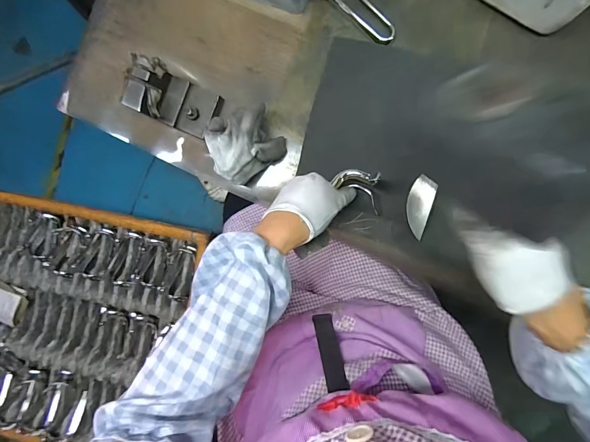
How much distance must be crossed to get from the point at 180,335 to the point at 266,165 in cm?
23.0

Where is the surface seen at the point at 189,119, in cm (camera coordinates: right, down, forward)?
(-14.2, -13.5, 44.9)

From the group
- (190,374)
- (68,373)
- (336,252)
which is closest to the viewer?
(190,374)

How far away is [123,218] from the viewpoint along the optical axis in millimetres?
753

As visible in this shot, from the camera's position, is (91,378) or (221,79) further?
(91,378)

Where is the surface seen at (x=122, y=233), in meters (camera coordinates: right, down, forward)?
(-0.397, 0.029, 0.770)

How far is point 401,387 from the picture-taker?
379 millimetres

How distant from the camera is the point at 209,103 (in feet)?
1.479

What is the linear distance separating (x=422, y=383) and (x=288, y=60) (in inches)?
16.90

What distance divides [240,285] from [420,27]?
0.379 m

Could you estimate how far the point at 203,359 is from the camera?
313mm

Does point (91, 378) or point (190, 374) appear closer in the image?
point (190, 374)

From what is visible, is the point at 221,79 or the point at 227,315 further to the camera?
the point at 221,79

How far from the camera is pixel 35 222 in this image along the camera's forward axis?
2.628 ft

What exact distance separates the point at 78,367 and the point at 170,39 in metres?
0.734

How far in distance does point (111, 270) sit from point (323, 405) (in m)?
0.625

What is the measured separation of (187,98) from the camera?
0.440m

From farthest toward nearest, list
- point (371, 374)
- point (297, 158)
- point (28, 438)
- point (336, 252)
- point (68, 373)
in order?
point (68, 373), point (28, 438), point (336, 252), point (297, 158), point (371, 374)

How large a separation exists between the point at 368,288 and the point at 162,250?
19.31 inches

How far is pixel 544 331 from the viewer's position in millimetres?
247

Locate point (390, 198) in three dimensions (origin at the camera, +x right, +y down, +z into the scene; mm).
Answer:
(123, -28, 430)

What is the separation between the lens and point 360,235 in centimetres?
44.5

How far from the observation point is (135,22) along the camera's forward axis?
475 millimetres
